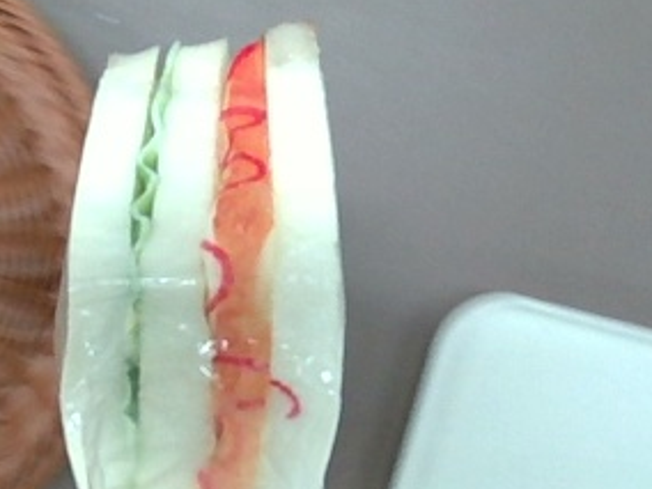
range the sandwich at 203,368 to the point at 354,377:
0.307 m
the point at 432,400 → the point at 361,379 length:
0.037 m
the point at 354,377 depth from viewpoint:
0.441 m
